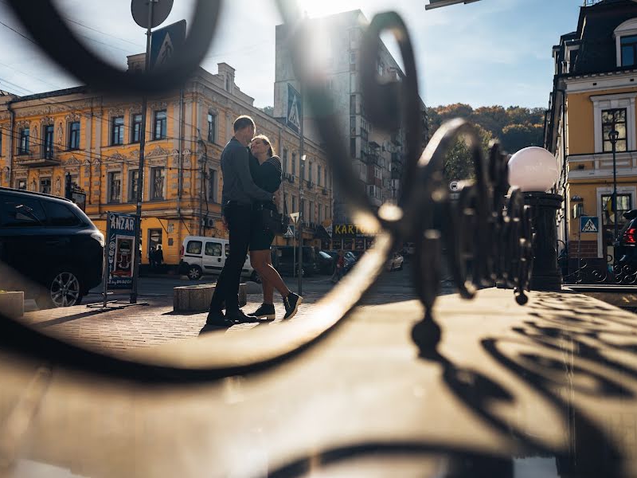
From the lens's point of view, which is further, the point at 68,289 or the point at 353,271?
the point at 68,289

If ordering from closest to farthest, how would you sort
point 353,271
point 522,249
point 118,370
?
point 118,370
point 353,271
point 522,249

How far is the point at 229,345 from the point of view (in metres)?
2.31

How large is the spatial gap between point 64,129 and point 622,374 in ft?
8.35

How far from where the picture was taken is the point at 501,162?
260 cm

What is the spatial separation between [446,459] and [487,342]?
1.81 m

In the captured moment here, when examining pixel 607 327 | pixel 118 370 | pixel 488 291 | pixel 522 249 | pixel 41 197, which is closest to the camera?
pixel 118 370

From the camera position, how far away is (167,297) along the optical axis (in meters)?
8.93

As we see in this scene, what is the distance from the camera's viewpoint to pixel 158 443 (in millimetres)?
1315

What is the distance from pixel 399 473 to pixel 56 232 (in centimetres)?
517

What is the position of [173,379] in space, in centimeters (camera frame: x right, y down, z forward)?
(-36, 35, 127)

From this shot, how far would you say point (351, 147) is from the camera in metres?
1.32

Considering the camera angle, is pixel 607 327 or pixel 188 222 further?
pixel 188 222

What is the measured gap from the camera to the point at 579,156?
71.1ft

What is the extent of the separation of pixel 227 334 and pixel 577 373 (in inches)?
71.1

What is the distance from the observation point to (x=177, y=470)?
1168mm

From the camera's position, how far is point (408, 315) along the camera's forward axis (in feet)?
14.4

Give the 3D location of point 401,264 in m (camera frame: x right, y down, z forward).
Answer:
(3.29, 1.02, 20.57)

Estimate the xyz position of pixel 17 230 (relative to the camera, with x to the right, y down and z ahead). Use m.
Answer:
(-2.61, -0.07, 4.39)

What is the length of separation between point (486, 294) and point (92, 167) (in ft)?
65.5

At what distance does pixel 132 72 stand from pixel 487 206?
180 cm

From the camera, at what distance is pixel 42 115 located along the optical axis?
1.40 meters
